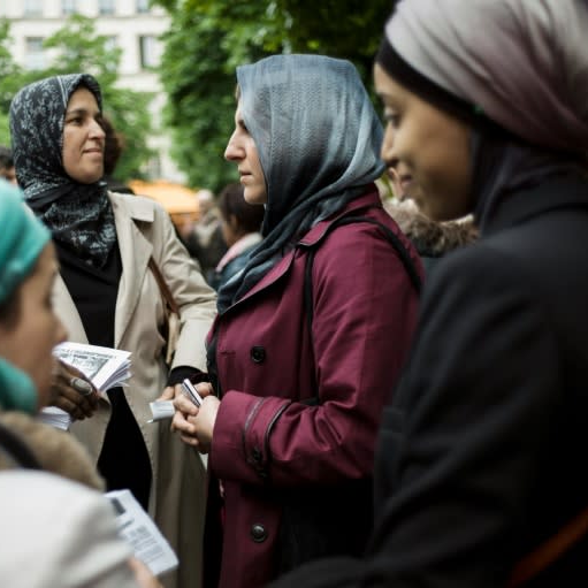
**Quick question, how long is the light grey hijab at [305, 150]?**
0.45 m or so.

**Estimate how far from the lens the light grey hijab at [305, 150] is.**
It's 2.20 m away.

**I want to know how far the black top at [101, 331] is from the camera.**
Depth: 2.64 m.

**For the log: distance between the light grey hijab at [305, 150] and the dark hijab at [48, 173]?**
Roughly 0.73 m.

